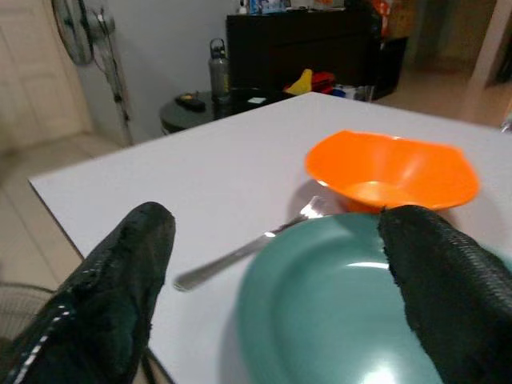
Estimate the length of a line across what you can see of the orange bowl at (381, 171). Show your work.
True size ≈ 17.0 cm
Endpoints: (306, 161), (479, 185)
Size in the image = √((479 - 306)² + (185 - 161)²) = 175 px
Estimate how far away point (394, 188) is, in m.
0.395
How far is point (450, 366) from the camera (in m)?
0.069
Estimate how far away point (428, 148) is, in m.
0.392
